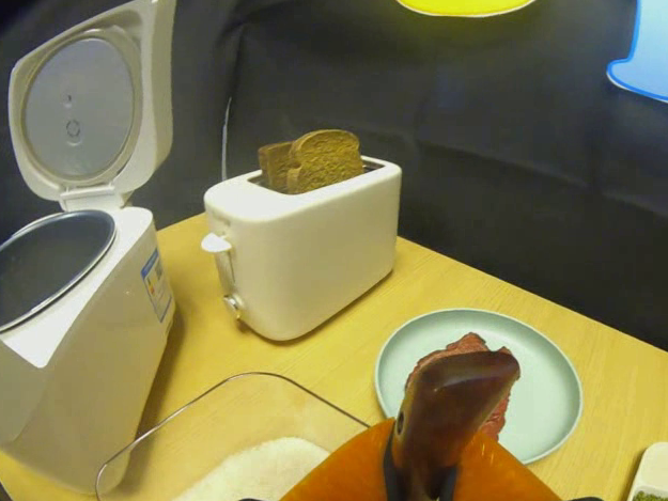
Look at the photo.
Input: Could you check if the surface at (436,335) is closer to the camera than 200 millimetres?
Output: No.
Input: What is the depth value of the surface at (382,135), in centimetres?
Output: The camera is 52.7 centimetres from the surface at (382,135).
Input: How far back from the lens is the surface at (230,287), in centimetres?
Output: Approximately 34.4 centimetres.
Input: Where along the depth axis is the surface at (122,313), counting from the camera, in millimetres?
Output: 229 millimetres or so.
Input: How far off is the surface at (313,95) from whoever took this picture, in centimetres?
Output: Maybe 58.3 centimetres.
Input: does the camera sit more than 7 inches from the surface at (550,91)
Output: Yes.
